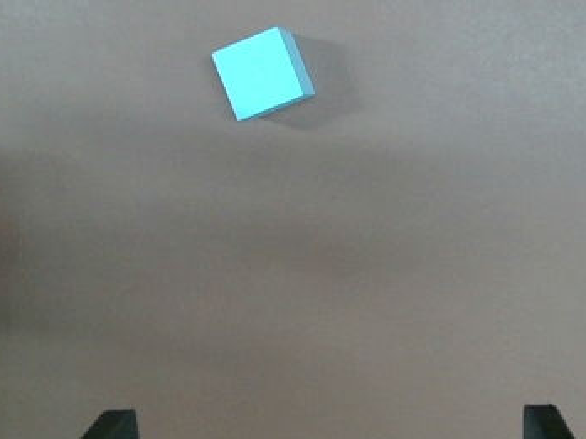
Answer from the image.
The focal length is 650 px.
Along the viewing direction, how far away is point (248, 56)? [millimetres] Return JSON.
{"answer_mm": 524}

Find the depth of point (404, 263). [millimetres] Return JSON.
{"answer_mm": 593}

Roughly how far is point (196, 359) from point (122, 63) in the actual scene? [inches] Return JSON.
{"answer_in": 11.4}

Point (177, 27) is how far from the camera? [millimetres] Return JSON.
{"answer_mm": 597}

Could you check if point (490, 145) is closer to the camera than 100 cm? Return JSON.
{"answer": true}

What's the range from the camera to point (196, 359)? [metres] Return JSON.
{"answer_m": 0.656}

